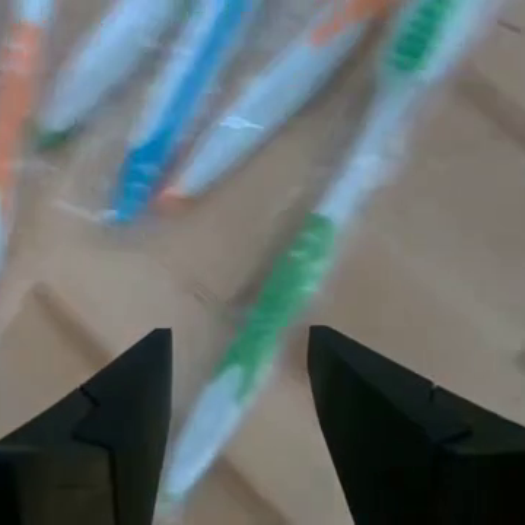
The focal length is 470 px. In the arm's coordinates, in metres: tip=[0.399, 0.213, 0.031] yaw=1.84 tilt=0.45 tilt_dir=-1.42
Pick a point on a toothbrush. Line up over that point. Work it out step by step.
Toothbrush: pixel (218, 24)
Going straight down, the gripper lands at: (281, 305)
Gap right in the image ≈ -0.018 m
Gap up in the image ≈ 0.071 m
Image right, in the arm's axes = (cos(yaw), sin(yaw)) = (cos(1.84), sin(1.84)) = (-0.266, 0.964)
Image up, in the arm's axes = (-sin(yaw), cos(yaw)) = (-0.964, -0.266)
Move = gap right * image right + gap up * image up = -0.018 * (-0.266, 0.964) + 0.071 * (-0.964, -0.266) = (-0.064, -0.036) m
New position = tip + move = (0.399, 0.213) + (-0.064, -0.036) = (0.335, 0.177) m
Distance to move = sqrt((-0.064)^2 + (-0.036)^2) = 0.073 m
Already lined up (within 0.02 m)? 0.073 >= 0.02, so no
